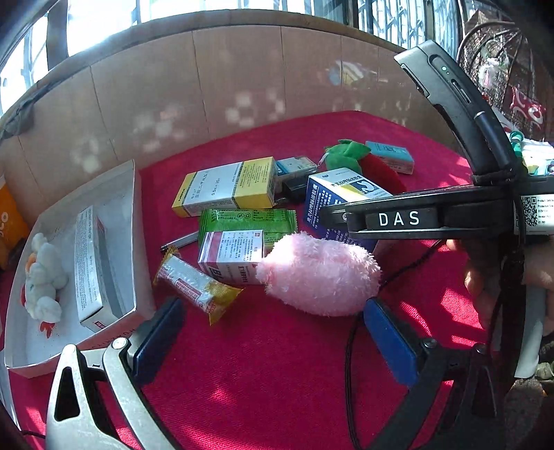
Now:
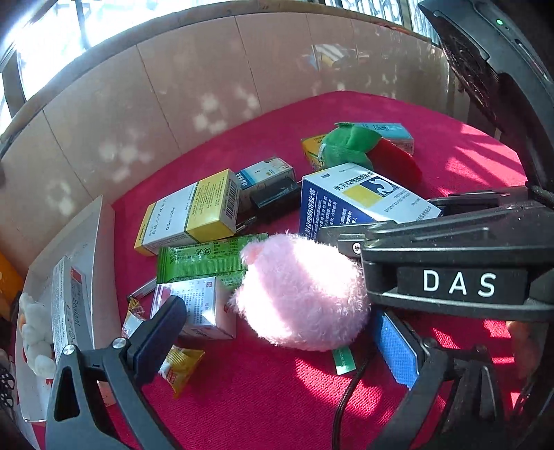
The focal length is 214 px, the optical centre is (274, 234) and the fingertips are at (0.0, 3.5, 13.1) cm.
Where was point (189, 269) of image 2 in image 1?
[232, 226]
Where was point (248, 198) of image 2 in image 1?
[281, 183]
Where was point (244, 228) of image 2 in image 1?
[277, 204]
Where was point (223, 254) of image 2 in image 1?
[261, 219]
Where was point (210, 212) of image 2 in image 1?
[257, 186]
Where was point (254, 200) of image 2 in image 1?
[287, 185]
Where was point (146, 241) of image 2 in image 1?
[188, 202]
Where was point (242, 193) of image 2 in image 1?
[277, 178]
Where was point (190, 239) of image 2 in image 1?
[234, 205]
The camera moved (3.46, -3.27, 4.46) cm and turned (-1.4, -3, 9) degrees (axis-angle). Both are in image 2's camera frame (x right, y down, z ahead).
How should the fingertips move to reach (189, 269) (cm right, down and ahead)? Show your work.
Same point in image 1: (232, 226)
Lens distortion: too large to triangulate
Depth: about 15.4 cm
Right of the camera: about -6.5 cm
Down from the camera: about 2.7 cm
From the fingertips = (right, down, depth) - fingertips = (-6.5, 2.7, 15.4) - (0.0, 3.5, 13.1) = (-6.5, -0.8, 2.3) cm
Between the fingers? no
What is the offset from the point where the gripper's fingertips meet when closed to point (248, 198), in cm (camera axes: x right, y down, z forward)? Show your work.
Same point in image 1: (281, 183)
Lens distortion: small
Corrected for the turn = (281, 183) rotated by (1.4, 3, -9) degrees = (284, 176)
Disparity in x = 284 - 248 = 36 px
Pixels from centre = 284 - 274 = 10 px
Depth = (focal length * move right - pixels from centre * move ahead) / disparity = (214 * 3.46 - 10 * 4.46) / 36 = (740.44 - 44.6) / 36 = 695.84 / 36 = 19.3 cm
Right of the camera = (x - centre x) * depth / focal length = (248 - 274) * 19.3 / 214 = -2.3 cm
Down from the camera = (y - centre y) * depth / focal length = (198 - 234) * 19.3 / 214 = -3.2 cm
From the fingertips = (right, down, depth) - fingertips = (-2.3, -3.2, 19.3) - (0.0, 3.5, 13.1) = (-2.3, -6.7, 6.2) cm
Between the fingers? no
